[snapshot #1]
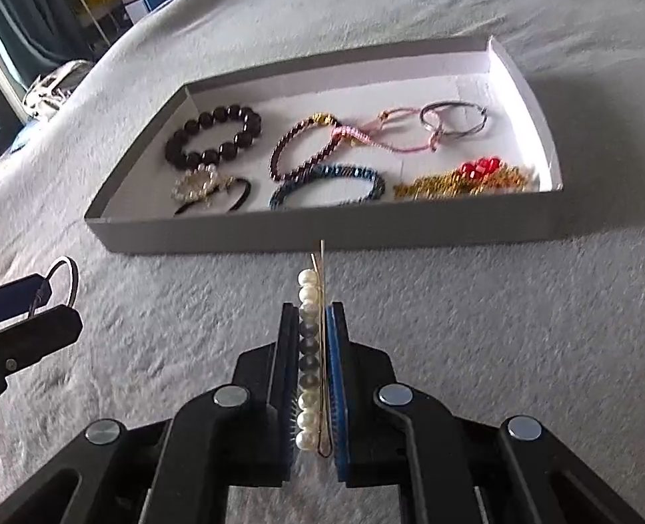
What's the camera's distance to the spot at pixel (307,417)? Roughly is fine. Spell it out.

Eleven centimetres.

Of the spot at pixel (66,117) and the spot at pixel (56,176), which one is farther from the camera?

The spot at pixel (66,117).

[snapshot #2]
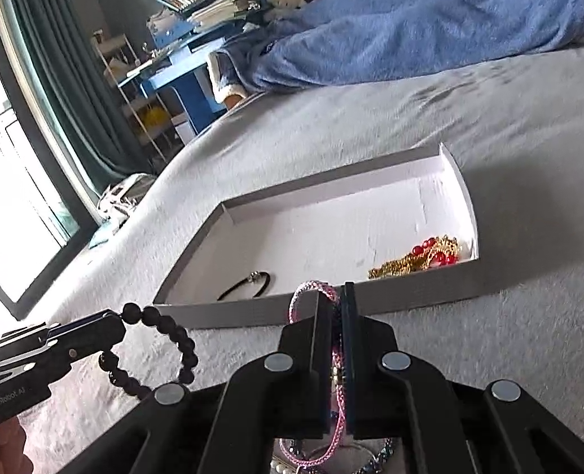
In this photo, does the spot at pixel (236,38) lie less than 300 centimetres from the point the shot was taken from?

Yep.

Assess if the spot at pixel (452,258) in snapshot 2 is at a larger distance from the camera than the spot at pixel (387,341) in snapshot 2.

Yep.

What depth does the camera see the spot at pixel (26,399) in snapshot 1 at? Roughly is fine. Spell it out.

Twenty-one centimetres.

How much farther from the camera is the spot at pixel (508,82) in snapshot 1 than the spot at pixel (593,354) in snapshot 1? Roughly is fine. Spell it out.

Eleven centimetres.

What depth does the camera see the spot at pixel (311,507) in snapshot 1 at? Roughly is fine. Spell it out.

Fifteen centimetres.

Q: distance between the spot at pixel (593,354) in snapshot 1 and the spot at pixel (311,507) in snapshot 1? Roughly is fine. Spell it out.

Fourteen centimetres.

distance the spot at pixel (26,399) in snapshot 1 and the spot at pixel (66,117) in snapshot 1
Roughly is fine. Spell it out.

Forty-four centimetres.

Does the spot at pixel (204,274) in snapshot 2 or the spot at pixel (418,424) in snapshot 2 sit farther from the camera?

The spot at pixel (204,274) in snapshot 2.

